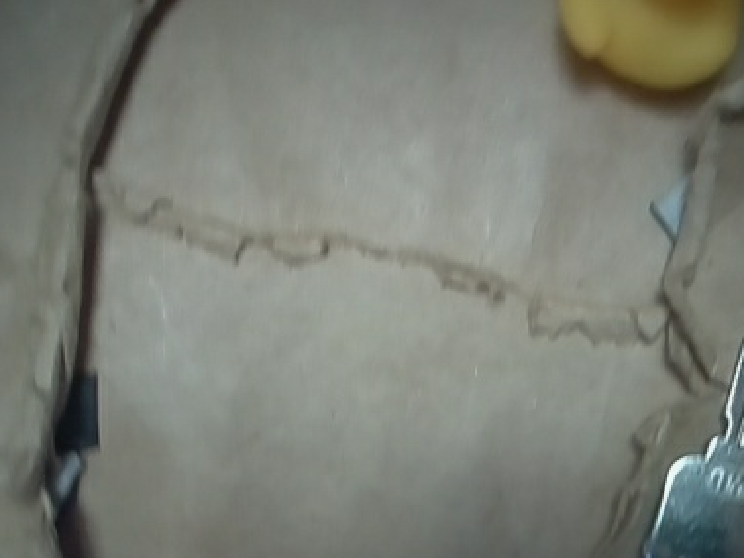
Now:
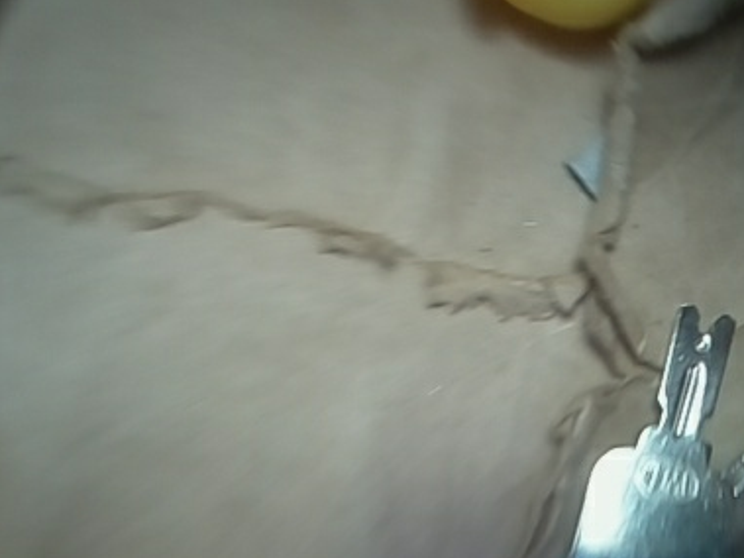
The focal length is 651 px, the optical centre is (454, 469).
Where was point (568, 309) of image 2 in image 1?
[650, 335]
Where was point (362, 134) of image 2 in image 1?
[475, 182]
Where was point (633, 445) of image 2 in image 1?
[702, 452]
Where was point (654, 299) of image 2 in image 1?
[725, 326]
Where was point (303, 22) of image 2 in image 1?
[423, 80]
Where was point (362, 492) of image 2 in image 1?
[472, 489]
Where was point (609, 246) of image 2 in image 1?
[688, 281]
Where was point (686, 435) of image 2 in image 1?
out of view
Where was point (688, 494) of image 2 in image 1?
out of view
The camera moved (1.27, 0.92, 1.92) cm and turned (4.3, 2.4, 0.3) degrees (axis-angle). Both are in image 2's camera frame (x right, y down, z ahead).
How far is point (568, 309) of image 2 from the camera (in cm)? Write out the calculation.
In image 1: (650, 335)
Lens distortion: small
With the camera's turn undone = (650, 335) rotated by (-4.3, -2.4, -0.3) degrees = (618, 386)
Shift in y = 386 - 309 = 77 px
Pixels from centre = 386 - 469 = -83 px
Depth = (focal length * move down - pixels from centre * move ahead) / shift = (651 * 0.92 - (-83) * 1.92) / 77 = (598.92 - (-159.36)) / 77 = 758.28 / 77 = 9.8 cm
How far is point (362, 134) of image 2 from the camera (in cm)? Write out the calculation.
In image 1: (475, 182)
Lens distortion: small
With the camera's turn undone = (475, 182) rotated by (-4.3, -2.4, -0.3) degrees = (446, 239)
Shift in y = 239 - 134 = 105 px
Pixels from centre = 239 - 469 = -230 px
Depth = (focal length * move down - pixels from centre * move ahead) / shift = (651 * 0.92 - (-230) * 1.92) / 105 = (598.92 - (-441.6)) / 105 = 1040.52 / 105 = 9.9 cm
